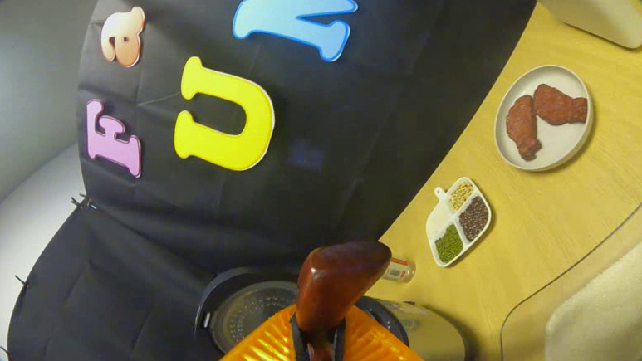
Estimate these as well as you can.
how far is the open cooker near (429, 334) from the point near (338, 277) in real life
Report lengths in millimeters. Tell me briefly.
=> Close to 294 mm.
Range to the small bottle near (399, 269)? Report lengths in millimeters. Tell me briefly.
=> Depth: 544 mm.
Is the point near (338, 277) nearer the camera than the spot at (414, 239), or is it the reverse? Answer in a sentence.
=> The point near (338, 277) is in front.
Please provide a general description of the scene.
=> The tilted view shows a light wooden table holding a white plate with two reddish-brown pieces of food and a white divided dish containing yellow, dark and green contents. Behind the table hangs a black backdrop decorated with large colourful letters. An orange gripper and a glossy brown object appear in the foreground, in front of a dark and silver appliance.
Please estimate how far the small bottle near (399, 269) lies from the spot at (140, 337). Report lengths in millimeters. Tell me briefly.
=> ~992 mm
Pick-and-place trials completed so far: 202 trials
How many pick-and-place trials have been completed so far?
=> 202 trials
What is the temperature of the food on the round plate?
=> The temperature of the food cannot be determined from the photo.
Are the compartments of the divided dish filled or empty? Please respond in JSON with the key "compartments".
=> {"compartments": "filled"}
